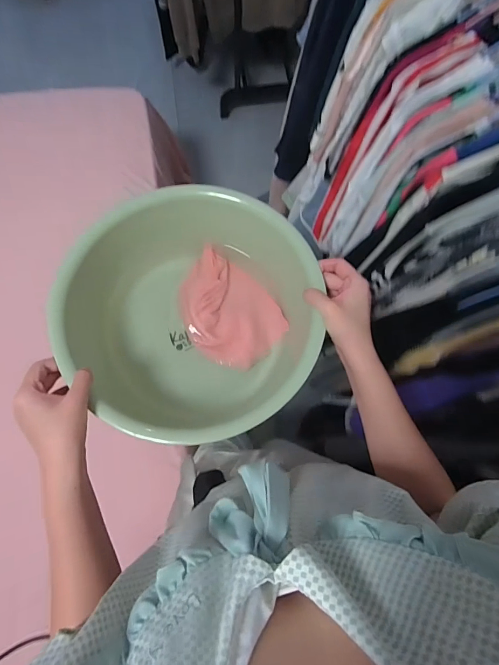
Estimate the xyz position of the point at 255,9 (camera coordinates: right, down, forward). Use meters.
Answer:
(0.020, -1.146, 1.303)

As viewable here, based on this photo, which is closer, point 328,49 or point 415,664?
point 415,664

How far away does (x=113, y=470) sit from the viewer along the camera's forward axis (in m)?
0.73

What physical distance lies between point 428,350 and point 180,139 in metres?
1.66

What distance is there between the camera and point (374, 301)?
26.17 inches

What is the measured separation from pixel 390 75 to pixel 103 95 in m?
0.88

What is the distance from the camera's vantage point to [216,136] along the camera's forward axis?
5.831 ft

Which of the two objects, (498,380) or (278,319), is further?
(278,319)

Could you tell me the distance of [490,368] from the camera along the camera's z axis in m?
0.45

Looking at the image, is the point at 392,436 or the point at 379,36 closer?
the point at 392,436

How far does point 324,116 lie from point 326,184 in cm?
12.8

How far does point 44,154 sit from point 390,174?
95.6cm

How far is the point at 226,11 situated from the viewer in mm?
1289

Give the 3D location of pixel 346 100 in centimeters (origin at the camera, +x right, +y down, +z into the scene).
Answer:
(17.9, -42.9, 67.8)

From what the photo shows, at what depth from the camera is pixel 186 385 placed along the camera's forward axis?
1.627 ft

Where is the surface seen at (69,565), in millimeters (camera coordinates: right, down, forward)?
(-165, 213, 336)

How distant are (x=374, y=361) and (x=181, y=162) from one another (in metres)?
1.22

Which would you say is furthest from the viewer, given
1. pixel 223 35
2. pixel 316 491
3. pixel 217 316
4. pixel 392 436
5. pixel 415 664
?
pixel 223 35

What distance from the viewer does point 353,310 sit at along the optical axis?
400 millimetres

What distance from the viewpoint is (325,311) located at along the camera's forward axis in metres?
0.41

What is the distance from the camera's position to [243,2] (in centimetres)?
127.3

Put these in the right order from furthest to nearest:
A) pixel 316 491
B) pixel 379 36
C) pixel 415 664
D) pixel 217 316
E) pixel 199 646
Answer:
pixel 379 36, pixel 217 316, pixel 316 491, pixel 199 646, pixel 415 664

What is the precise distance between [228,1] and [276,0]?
16.4 cm
